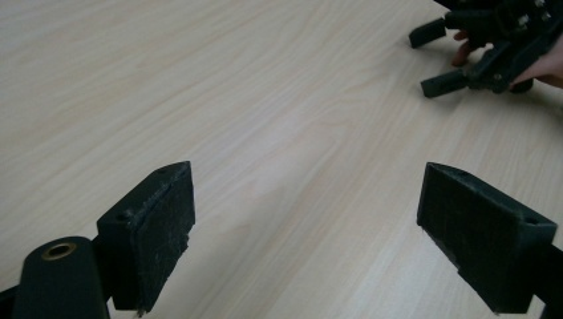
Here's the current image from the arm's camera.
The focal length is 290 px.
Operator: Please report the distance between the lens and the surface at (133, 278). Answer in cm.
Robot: Its depth is about 6.4 centimetres.
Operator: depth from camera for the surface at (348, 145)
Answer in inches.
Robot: 10.7 inches, roughly.
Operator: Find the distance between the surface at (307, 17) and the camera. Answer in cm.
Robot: 36.7 centimetres from the camera.
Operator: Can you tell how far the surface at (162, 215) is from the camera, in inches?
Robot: The camera is 2.9 inches from the surface at (162, 215).
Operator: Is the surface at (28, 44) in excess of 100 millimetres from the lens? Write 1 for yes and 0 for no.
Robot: 1
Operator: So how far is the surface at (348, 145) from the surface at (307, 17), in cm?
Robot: Just about 19.5 centimetres.
